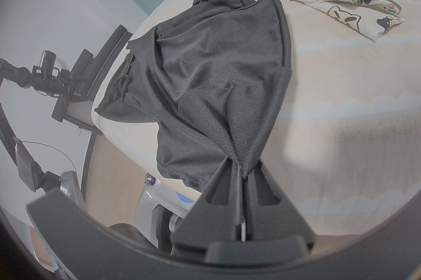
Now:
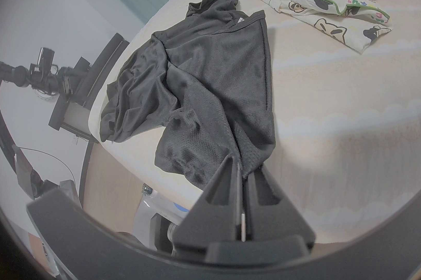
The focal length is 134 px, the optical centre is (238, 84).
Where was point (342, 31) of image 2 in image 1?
[356, 19]
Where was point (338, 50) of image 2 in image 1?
[352, 37]
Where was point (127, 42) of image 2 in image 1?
[131, 34]
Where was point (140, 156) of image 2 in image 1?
[144, 144]
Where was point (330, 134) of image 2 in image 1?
[348, 119]
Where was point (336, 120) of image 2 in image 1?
[353, 106]
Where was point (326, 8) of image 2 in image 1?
out of view
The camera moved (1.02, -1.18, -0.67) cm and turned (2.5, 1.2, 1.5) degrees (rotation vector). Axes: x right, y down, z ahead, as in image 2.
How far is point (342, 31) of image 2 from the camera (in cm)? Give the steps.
Match in image 1: (356, 19)
Lens distortion: too large to triangulate
Depth ≈ 12.6 cm
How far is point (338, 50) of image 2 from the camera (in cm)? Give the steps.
Match in image 1: (352, 37)
Lens distortion: too large to triangulate
Depth ≈ 13.1 cm
